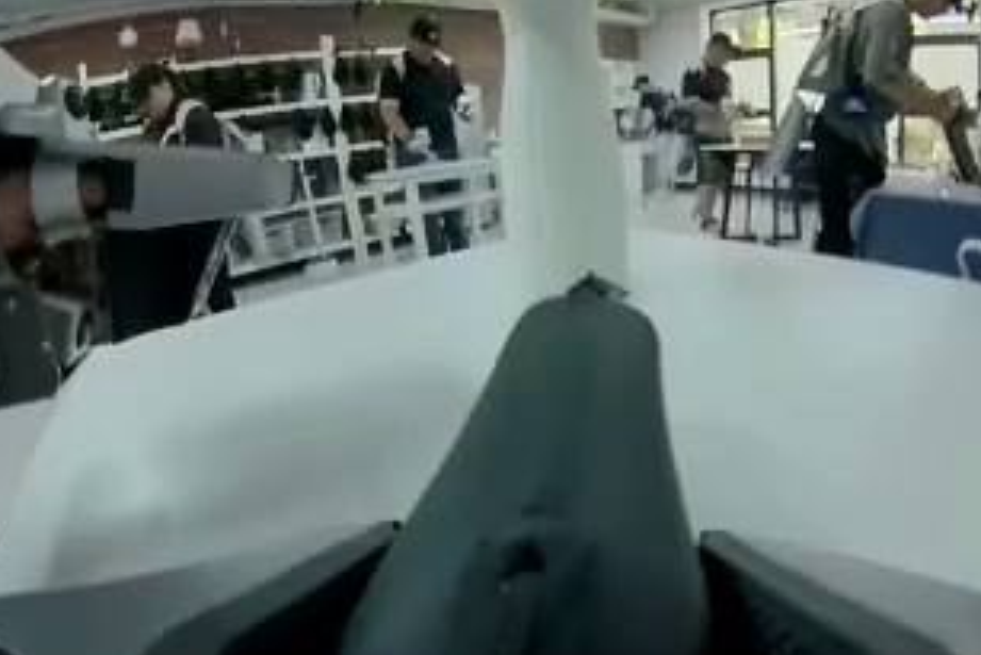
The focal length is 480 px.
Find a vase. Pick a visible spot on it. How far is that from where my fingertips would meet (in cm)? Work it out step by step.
Where the fingertips would meet: pixel (525, 518), depth ≈ 10.7 cm
Vase: pixel (563, 186), depth ≈ 30.9 cm
Forward = object depth − fingertip depth = 30.9 − 10.7 = 20.2 cm
Right of the fingertips ≈ 1.3 cm
Down from the fingertips ≈ -12.2 cm
Straight-line distance = √(forward² + right² + down²) = √(20.2² + 1.3² + (-12.2)²) = 23.6 cm
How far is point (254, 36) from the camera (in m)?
3.561
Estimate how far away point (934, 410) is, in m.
0.188
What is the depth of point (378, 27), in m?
4.219
